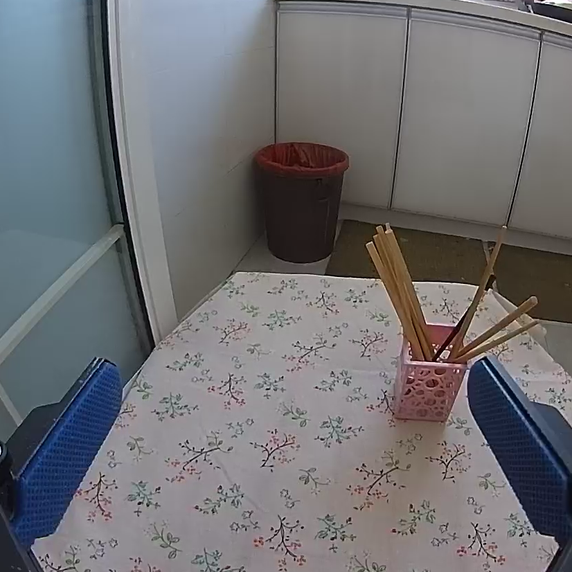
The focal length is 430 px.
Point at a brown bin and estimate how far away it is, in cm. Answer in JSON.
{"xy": [302, 201], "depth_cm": 115.7}
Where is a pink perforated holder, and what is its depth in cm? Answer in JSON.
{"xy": [429, 388], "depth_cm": 45.2}
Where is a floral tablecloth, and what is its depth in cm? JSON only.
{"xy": [270, 485], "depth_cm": 40.5}
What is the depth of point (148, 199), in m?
0.546
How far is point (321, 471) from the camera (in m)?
0.421
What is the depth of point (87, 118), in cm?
42.0
